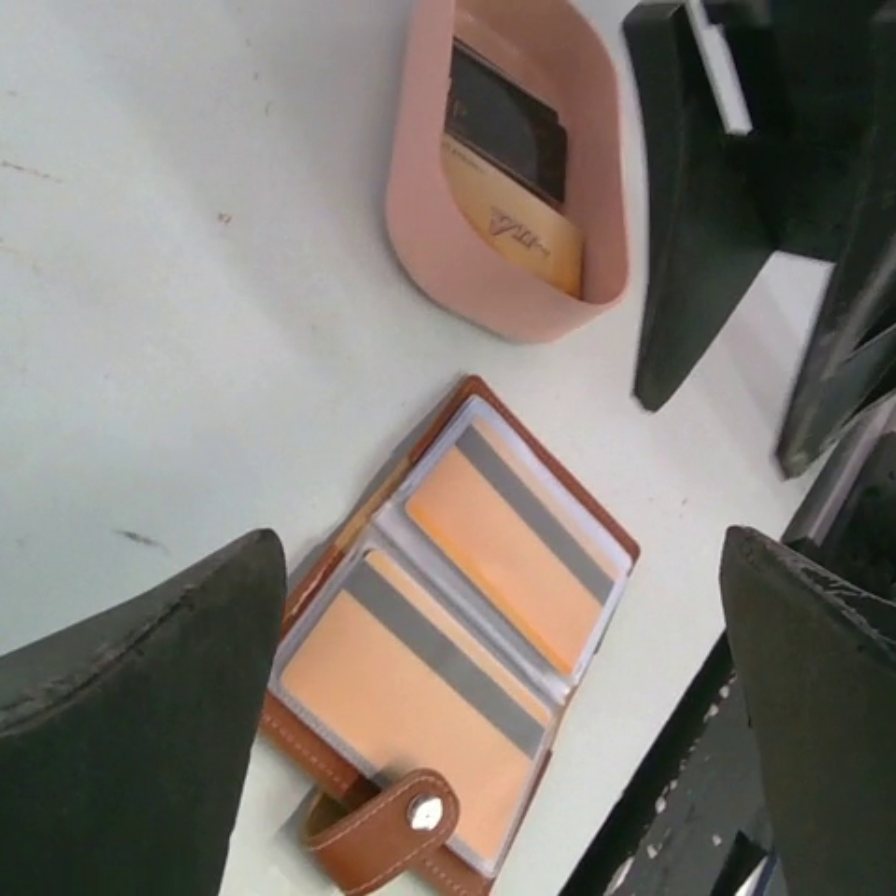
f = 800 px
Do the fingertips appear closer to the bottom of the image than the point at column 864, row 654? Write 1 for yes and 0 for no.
0.
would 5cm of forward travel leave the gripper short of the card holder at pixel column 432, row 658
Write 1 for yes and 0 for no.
0
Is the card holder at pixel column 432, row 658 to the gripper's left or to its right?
That's left.
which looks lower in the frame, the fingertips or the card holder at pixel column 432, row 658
The card holder at pixel column 432, row 658 is lower in the frame.
